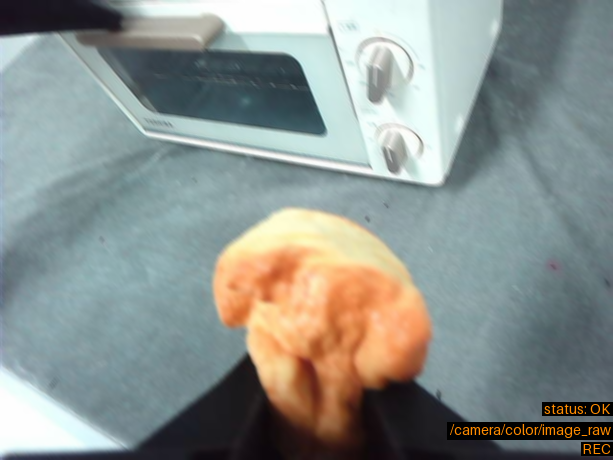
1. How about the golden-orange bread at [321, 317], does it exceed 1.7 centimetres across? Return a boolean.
true
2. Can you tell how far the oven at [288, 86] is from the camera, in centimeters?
34.5 centimetres, roughly.
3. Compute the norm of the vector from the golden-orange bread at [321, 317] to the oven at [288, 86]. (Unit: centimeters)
My estimate is 29.8 centimetres.
